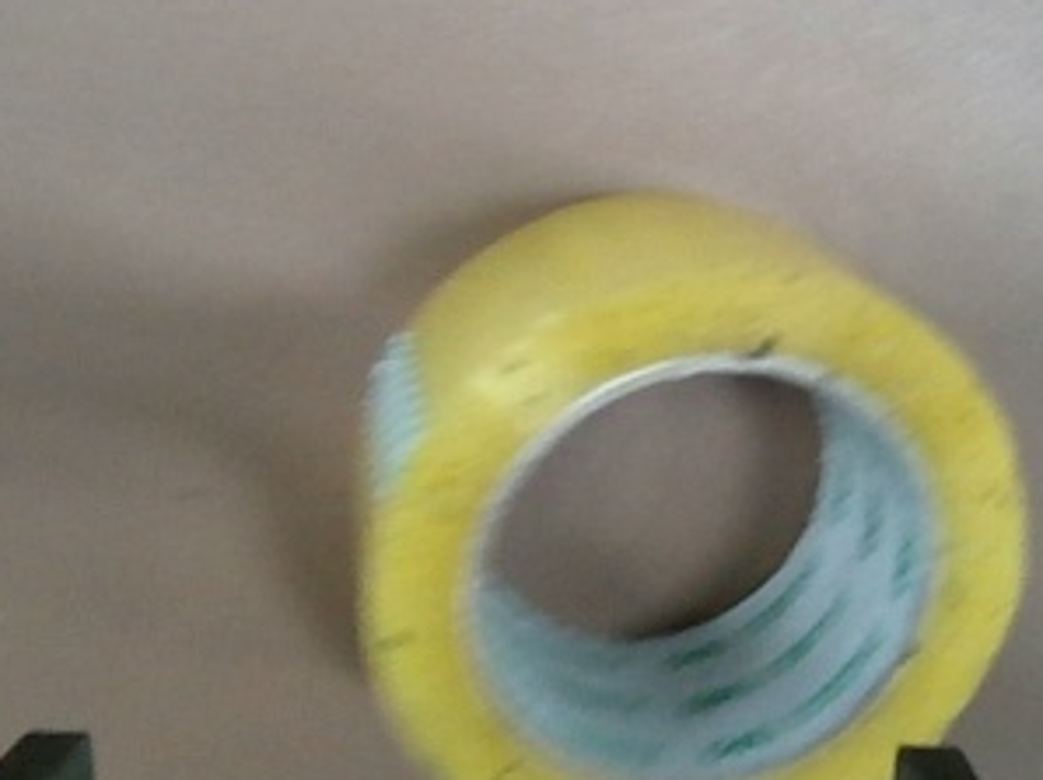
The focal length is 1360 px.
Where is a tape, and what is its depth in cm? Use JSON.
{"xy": [715, 743], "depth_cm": 24.0}
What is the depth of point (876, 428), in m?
0.218
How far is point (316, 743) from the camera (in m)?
0.264
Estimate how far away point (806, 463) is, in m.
0.265
